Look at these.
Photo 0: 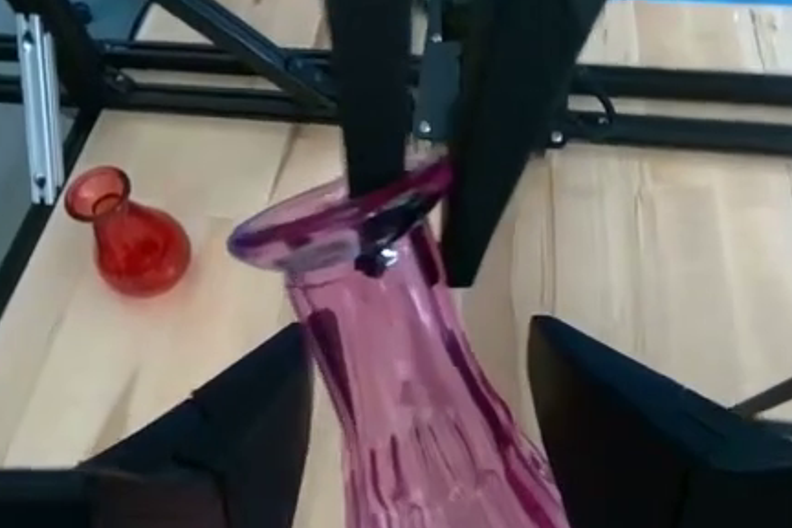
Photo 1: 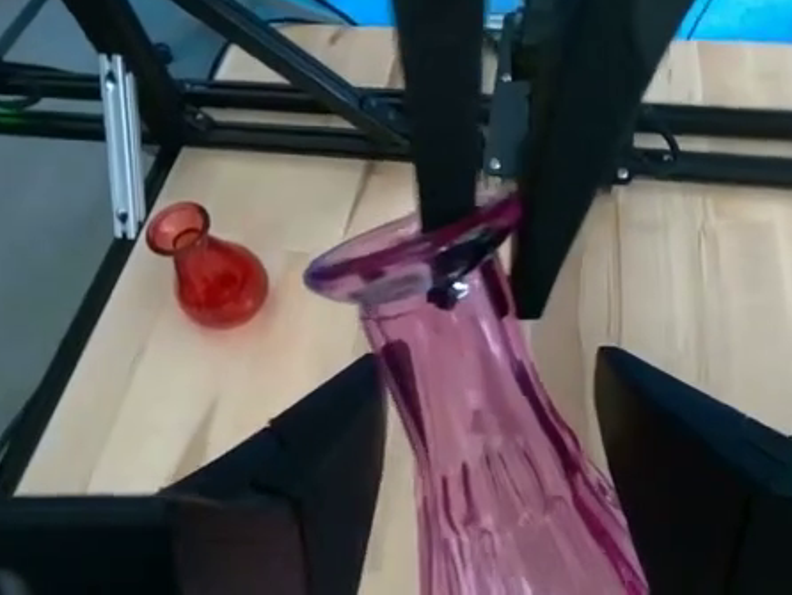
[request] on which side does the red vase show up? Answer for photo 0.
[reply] left
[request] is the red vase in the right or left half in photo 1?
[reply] left
